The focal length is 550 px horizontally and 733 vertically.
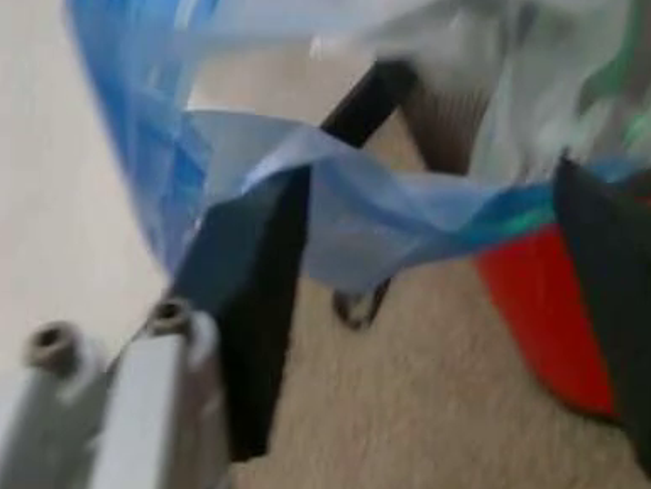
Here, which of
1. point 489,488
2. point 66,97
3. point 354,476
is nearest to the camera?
point 489,488

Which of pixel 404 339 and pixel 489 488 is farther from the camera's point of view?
pixel 404 339

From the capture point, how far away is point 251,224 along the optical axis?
0.109m

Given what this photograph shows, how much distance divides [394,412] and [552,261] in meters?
0.209

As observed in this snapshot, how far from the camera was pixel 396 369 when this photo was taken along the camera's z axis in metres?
0.468

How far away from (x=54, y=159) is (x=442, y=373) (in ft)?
1.227

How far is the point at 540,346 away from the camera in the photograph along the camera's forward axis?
13.27 inches

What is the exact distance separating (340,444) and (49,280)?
0.304 meters

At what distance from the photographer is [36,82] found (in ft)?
1.636

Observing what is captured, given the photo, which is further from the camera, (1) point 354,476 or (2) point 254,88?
(2) point 254,88

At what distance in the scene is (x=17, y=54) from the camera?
1.599 feet

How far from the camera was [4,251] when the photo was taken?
1.733 ft

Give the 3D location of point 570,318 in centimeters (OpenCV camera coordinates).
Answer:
(13.8, 3.1, 29.6)

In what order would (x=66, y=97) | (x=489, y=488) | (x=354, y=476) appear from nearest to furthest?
(x=489, y=488)
(x=354, y=476)
(x=66, y=97)

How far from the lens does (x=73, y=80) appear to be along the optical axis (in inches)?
20.14

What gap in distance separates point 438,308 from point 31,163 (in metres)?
0.375

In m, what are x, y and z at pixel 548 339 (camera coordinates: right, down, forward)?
(0.137, 0.043, 0.325)

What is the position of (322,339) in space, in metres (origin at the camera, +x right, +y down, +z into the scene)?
(-0.001, 0.067, 0.534)

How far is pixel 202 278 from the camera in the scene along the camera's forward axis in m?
0.100

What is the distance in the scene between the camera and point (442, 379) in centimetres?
43.8

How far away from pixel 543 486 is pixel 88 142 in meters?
0.447

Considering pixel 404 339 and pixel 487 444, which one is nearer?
pixel 487 444

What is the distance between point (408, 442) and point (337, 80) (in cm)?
32.8
